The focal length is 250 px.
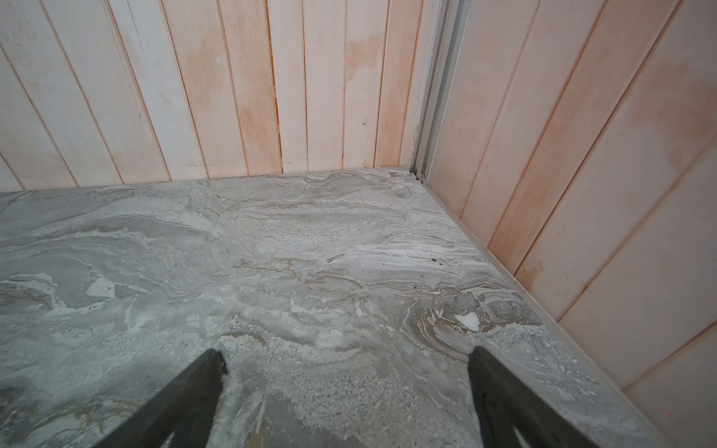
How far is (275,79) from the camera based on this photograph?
16.12 inches

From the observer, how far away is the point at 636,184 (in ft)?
0.717

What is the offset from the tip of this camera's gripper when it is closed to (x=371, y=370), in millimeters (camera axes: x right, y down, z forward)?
(25, 60, 102)

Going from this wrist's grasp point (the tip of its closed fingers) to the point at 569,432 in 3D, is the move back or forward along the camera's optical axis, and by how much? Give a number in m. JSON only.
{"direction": "back", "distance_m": 0.035}

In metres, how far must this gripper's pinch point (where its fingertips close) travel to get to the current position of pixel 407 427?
0.119

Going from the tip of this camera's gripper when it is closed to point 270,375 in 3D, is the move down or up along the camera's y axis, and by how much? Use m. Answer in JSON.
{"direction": "down", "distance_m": 0.061}

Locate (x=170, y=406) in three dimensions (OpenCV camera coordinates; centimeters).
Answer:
(-4.5, 4.7, 6.7)

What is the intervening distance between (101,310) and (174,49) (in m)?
0.341

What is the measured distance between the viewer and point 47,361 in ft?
0.638

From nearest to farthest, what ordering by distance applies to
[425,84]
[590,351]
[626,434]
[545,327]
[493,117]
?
[626,434] < [545,327] < [590,351] < [493,117] < [425,84]

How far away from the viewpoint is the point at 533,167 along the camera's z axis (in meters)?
0.307

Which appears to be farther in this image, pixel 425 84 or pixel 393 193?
pixel 425 84

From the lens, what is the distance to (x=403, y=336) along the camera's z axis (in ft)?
0.718

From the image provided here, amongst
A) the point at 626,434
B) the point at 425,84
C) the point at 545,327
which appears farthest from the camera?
the point at 425,84

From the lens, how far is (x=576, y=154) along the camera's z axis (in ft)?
0.859

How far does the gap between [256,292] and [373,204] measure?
211 millimetres

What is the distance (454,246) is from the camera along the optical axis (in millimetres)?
312

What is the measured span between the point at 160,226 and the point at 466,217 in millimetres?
463

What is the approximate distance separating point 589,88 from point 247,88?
0.436 m

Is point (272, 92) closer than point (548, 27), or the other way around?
point (548, 27)

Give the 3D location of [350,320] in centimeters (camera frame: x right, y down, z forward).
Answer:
(0.8, 8.6, 23.0)

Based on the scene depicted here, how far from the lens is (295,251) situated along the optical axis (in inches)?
11.77

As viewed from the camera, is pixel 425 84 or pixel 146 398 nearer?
pixel 146 398

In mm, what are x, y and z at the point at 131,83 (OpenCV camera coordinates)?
(-314, -193, 376)

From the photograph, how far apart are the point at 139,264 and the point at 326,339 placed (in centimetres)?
22.3

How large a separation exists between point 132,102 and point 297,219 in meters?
0.314

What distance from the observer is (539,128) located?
0.296m
